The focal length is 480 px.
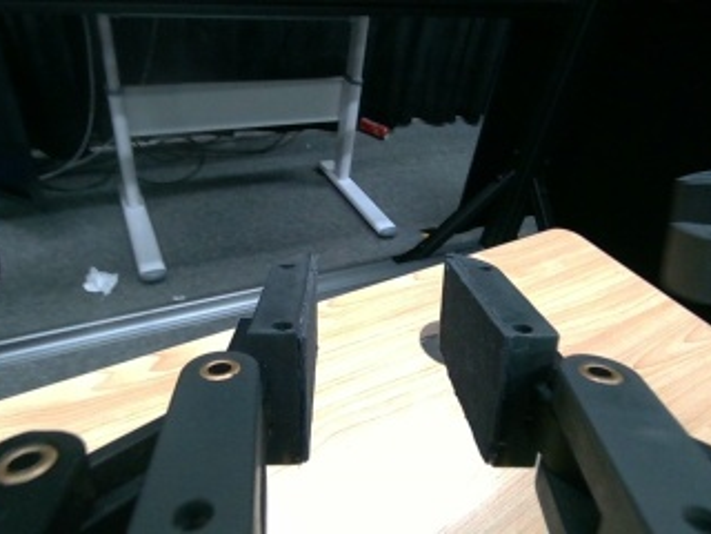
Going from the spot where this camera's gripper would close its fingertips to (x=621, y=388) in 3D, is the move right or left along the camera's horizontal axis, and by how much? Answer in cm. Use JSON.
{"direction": "right", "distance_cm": 3.0}

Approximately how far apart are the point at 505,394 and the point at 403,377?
0.303 m

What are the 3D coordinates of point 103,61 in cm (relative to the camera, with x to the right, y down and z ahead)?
(-65.4, -53.3, 121.4)

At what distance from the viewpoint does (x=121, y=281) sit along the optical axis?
1.262 m

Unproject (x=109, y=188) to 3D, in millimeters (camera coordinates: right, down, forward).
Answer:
(-834, -268, 1596)

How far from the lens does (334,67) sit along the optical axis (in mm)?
1911

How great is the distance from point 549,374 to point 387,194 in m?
1.758

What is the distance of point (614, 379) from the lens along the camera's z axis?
67 millimetres

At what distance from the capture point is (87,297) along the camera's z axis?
120.3 cm

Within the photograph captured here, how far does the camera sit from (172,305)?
47.97 inches

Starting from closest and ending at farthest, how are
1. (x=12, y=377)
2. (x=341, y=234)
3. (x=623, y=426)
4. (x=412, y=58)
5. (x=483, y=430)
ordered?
1. (x=623, y=426)
2. (x=483, y=430)
3. (x=12, y=377)
4. (x=341, y=234)
5. (x=412, y=58)

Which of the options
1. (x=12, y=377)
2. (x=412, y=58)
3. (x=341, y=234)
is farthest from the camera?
(x=412, y=58)

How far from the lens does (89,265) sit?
4.231 feet

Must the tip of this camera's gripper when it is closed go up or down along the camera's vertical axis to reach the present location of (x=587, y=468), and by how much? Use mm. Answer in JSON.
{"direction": "down", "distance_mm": 21}

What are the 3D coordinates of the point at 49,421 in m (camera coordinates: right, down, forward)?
(-0.198, 0.100, 0.301)

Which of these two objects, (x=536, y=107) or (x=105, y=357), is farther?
(x=536, y=107)

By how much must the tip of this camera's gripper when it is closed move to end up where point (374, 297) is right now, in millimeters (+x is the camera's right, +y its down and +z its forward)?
(12, 25, 324)

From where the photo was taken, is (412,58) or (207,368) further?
(412,58)

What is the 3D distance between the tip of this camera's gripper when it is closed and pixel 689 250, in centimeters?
10.9

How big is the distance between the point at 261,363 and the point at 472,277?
4.3 cm

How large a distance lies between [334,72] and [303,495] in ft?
6.129

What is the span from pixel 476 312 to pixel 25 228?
5.374 ft

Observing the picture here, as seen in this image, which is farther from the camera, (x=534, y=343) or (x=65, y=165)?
(x=65, y=165)

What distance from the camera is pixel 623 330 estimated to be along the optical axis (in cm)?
44.9

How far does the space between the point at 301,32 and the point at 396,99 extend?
0.577 m

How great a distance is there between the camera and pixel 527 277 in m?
0.492

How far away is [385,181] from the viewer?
6.183 feet
